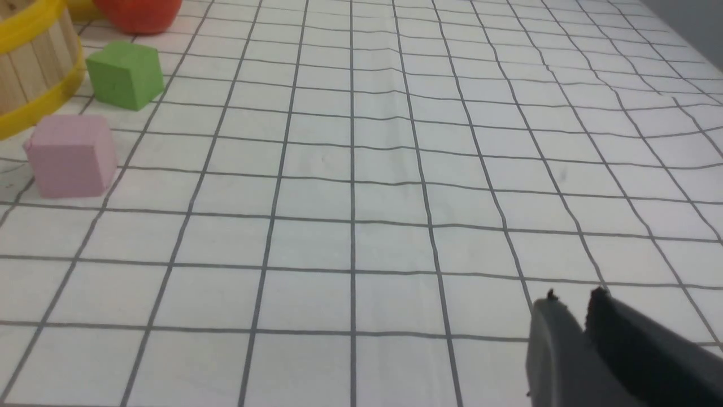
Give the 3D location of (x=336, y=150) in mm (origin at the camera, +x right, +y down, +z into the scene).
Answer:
(-25, -45, 365)

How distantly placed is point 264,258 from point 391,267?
2.79 inches

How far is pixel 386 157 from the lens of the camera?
363 mm

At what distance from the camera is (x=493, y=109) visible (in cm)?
42.4

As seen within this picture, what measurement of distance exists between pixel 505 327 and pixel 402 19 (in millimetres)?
386

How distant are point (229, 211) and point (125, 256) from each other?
0.202 feet

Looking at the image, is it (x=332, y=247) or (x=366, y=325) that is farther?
(x=332, y=247)

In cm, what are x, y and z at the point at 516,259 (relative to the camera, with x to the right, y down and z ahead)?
(8.5, 2.7, 30.2)

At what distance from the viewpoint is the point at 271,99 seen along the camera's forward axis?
1.332ft

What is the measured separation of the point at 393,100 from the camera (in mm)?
422

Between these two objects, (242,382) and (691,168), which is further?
(691,168)

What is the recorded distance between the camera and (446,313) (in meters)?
0.268

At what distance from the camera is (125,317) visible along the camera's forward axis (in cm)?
24.8

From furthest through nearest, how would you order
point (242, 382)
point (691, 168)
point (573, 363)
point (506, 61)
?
point (506, 61)
point (691, 168)
point (242, 382)
point (573, 363)

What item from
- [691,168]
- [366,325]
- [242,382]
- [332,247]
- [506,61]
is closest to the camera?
[242,382]

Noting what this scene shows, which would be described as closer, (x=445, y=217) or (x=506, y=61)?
(x=445, y=217)

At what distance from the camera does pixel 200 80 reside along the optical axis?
0.416 meters

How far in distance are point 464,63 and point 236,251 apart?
302 mm

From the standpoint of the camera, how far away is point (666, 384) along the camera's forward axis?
0.268 feet

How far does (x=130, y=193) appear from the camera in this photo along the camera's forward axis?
31.1 cm

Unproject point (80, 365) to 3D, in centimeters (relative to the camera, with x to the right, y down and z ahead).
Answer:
(-12.9, 6.8, 22.8)

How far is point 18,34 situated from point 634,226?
405 mm

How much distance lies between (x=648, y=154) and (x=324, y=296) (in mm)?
284
